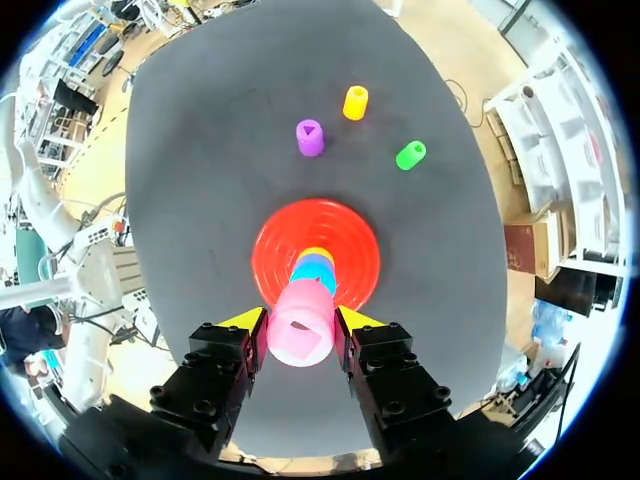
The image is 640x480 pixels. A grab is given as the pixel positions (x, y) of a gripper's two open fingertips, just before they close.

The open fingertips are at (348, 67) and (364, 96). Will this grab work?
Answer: No

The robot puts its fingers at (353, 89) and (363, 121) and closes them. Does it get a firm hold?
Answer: Yes

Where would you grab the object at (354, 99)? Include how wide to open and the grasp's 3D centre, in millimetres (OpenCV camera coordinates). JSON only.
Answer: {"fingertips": [[338, 101], [372, 109]], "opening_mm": 51, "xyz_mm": [67, -182, 255]}

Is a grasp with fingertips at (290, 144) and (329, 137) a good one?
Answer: Yes

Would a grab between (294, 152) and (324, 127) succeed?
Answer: Yes

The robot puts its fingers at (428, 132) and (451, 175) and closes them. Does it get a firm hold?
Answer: No

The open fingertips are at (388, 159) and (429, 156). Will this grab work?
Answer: Yes

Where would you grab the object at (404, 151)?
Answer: [[397, 143], [420, 170]]

